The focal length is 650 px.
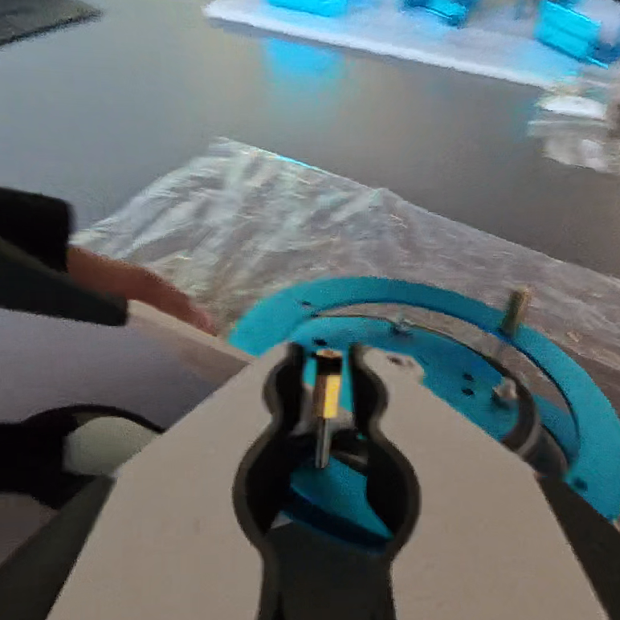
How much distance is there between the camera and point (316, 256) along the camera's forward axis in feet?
0.987

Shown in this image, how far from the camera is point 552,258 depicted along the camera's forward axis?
0.299 m

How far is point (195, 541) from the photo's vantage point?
0.265 ft

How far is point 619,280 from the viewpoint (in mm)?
286

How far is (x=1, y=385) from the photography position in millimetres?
133
